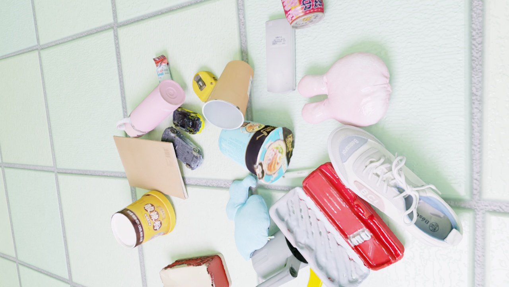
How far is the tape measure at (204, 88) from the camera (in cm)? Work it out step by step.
Edge pixels: (211, 72), (198, 98)
Actual size ≈ 6.2 cm
Size in pixels = sqrt((211 - 198)^2 + (98 - 72)^2) = 29 px
Focal length ≈ 360 px
Depth = focal length * actual size / size in pixels = 360 * 6.2 / 29 = 77.0 cm
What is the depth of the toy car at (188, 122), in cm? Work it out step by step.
Edge pixels: (172, 116), (204, 127)
Actual size ≈ 7.6 cm
Size in pixels = sqrt((204 - 172)^2 + (127 - 116)^2) = 34 px
Depth = focal length * actual size / size in pixels = 360 * 7.6 / 34 = 80.5 cm
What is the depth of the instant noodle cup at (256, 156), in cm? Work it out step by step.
Edge pixels: (218, 144), (294, 144)
Actual size ≈ 14.6 cm
Size in pixels = 294 - 218 = 76 px
Depth = focal length * actual size / size in pixels = 360 * 14.6 / 76 = 69.2 cm
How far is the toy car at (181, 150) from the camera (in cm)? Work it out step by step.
Edge pixels: (163, 131), (201, 164)
Actual size ≈ 11.7 cm
Size in pixels = sqrt((201 - 163)^2 + (164 - 131)^2) = 50 px
Depth = focal length * actual size / size in pixels = 360 * 11.7 / 50 = 84.2 cm
